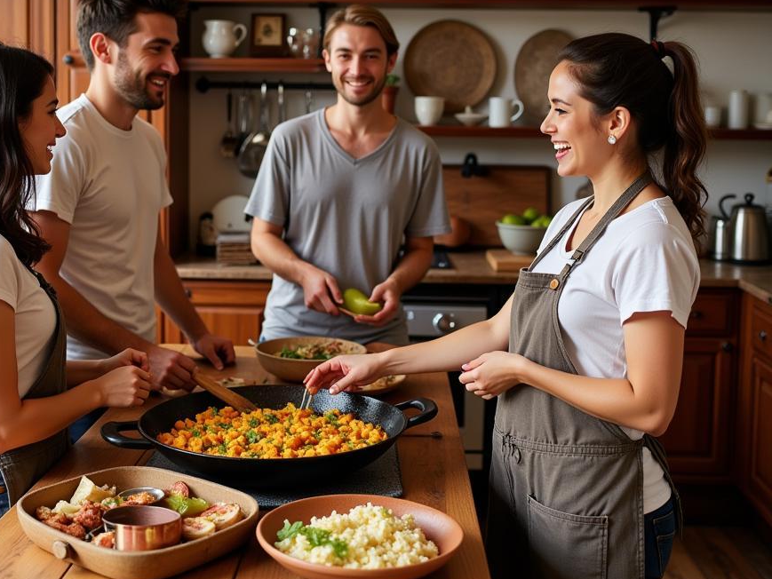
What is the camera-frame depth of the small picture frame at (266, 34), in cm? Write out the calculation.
Edges: (268, 13), (268, 56)
Actual size parallel to the image plane ≈ 19.2 cm
Size in pixels = 56 − 13 = 43 px
Focal length ≈ 1030 px
Depth = focal length × actual size ÷ size in pixels = 1030 × 19.2 ÷ 43 = 459.9 cm
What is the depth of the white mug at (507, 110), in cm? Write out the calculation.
Edges: (487, 111), (523, 111)
Actual size parallel to the image plane ≈ 15.5 cm
Size in pixels = 523 − 487 = 36 px
Depth = focal length × actual size ÷ size in pixels = 1030 × 15.5 ÷ 36 = 443.5 cm
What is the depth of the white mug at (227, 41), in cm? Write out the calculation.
Edges: (202, 37), (246, 37)
Actual size parallel to the image plane ≈ 18.8 cm
Size in pixels = 246 − 202 = 44 px
Depth = focal length × actual size ÷ size in pixels = 1030 × 18.8 ÷ 44 = 440.1 cm
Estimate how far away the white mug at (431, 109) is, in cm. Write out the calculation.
Edges: (428, 96), (428, 126)
Actual size parallel to the image plane ≈ 13.2 cm
Size in pixels = 126 − 96 = 30 px
Depth = focal length × actual size ÷ size in pixels = 1030 × 13.2 ÷ 30 = 453.2 cm
